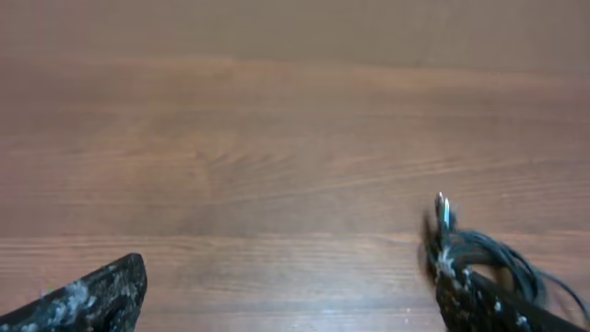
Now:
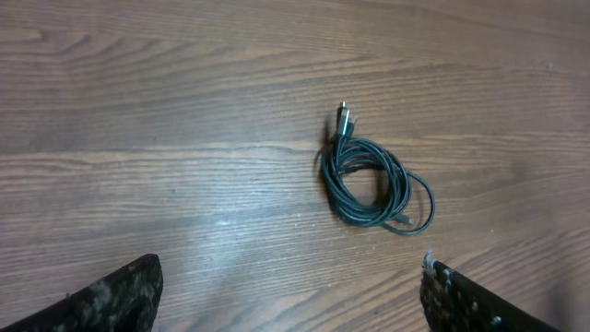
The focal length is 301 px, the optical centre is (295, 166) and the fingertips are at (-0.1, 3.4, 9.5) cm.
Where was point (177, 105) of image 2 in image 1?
[286, 201]
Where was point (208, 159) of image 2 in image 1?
[313, 246]
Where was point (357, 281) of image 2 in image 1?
out of view
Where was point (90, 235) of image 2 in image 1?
[208, 310]
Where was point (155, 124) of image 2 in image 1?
[268, 215]
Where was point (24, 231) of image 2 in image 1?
[159, 300]
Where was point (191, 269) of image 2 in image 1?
out of view
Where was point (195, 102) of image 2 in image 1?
[301, 199]
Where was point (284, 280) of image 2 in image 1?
out of view
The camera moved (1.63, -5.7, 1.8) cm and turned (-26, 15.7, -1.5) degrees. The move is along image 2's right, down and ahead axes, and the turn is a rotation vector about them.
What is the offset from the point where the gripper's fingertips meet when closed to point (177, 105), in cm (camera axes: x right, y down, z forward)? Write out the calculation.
Match in image 1: (286, 201)
Lens distortion: small
With the camera's turn undone = (286, 201) rotated by (26, -15.7, 1.5) degrees = (197, 56)
Parallax in y = 56 − 105 = -49 px
Pixels from centre = 56 − 166 = -110 px
Depth = (focal length × move down − pixels from centre × move ahead) / parallax = (301 × (-5.7) − (-110) × 1.8) / (-49) = (-1715.7 − (-198)) / (-49) = -1517.7 / (-49) = 31.0 cm
Right of the camera = (x − centre x) × depth / focal length = (177 − 295) × 31.0 / 301 = -12.2 cm
Down from the camera = (y − centre y) × depth / focal length = (105 − 166) × 31.0 / 301 = -6.3 cm
From the fingertips = (right, down, depth) − fingertips = (-12.2, -6.3, 31.0) − (-0.1, 3.4, 9.5) = (-12.1, -9.7, 21.5) cm
If I closed now, would that point be between the fingertips? no
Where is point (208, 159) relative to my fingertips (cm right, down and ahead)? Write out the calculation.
Match in image 1: (313, 246)
Lens distortion: small
With the camera's turn undone = (313, 246) rotated by (26, -15.7, 1.5) degrees = (228, 106)
Parallax in y = 106 − 159 = -53 px
Pixels from centre = 106 − 166 = -60 px
Depth = (focal length × move down − pixels from centre × move ahead) / parallax = (301 × (-5.7) − (-60) × 1.8) / (-53) = (-1715.7 − (-108)) / (-53) = -1607.7 / (-53) = 30.3 cm
Right of the camera = (x − centre x) × depth / focal length = (208 − 295) × 30.3 / 301 = -8.8 cm
Down from the camera = (y − centre y) × depth / focal length = (159 − 166) × 30.3 / 301 = -0.7 cm
From the fingertips = (right, down, depth) − fingertips = (-8.8, -0.7, 30.3) − (-0.1, 3.4, 9.5) = (-8.7, -4.1, 20.8) cm
If I closed now, would that point be between the fingertips? no
